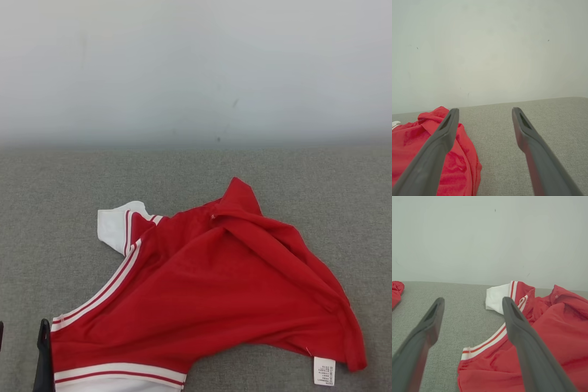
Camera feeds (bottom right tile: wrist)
Q: What's the distance to pixel column 493, row 341 from the camera position? (Unit: mm) Leave out the unit.
A: 242
Q: Along the viewing direction, how far away is the garment at column 579, row 345? (Unit: mm) Leave out the unit.
A: 242
Q: Of pixel column 480, row 197 and pixel column 498, row 370, which one is farther from the camera?
A: pixel column 480, row 197
Q: Which is farther out, pixel column 475, row 278 or pixel column 447, row 202?
A: pixel column 475, row 278
